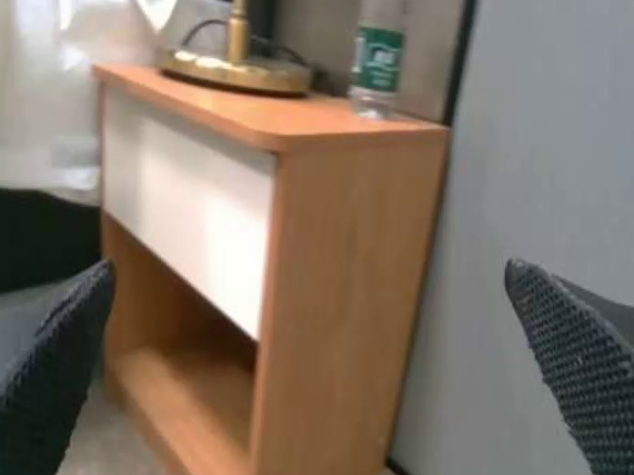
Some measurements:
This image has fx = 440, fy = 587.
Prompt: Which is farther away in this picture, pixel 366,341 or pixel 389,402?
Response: Pixel 389,402

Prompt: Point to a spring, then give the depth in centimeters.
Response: Can't see any spring

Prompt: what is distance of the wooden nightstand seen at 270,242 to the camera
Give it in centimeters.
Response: Approx. 41.8 cm

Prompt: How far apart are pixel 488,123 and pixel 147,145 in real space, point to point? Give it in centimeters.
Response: Approx. 43.4 cm

